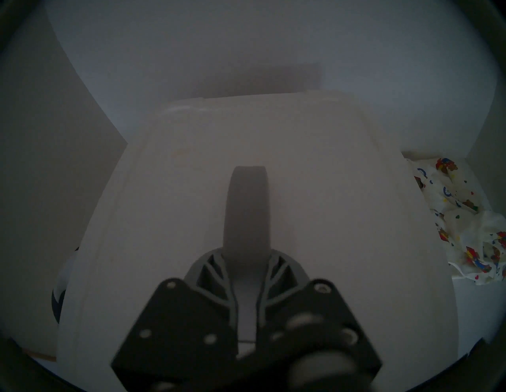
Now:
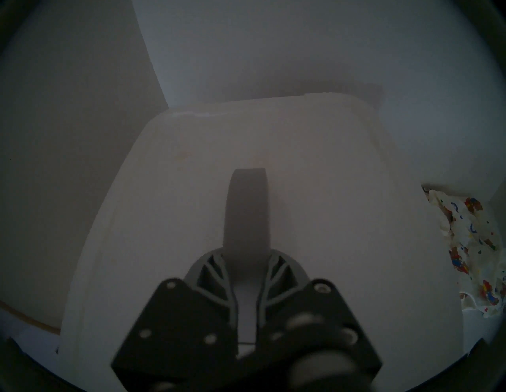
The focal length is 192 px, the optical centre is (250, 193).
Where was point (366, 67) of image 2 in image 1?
[295, 47]
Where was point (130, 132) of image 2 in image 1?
[79, 163]
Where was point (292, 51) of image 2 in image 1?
[215, 48]
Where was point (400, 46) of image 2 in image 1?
[328, 17]
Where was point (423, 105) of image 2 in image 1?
[367, 74]
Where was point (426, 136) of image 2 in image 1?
[377, 106]
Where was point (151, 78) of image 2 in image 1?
[89, 104]
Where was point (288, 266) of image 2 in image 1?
on the gripper
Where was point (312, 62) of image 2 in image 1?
[238, 54]
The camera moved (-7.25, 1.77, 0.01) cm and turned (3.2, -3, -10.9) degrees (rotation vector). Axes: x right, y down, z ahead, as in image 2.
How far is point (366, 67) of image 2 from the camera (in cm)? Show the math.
Match in image 1: (295, 47)
Lens distortion: too large to triangulate
Depth by eye ≈ 30.1 cm
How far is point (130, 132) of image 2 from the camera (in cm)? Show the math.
Match in image 1: (79, 163)
Lens distortion: too large to triangulate
Depth by eye ≈ 36.8 cm
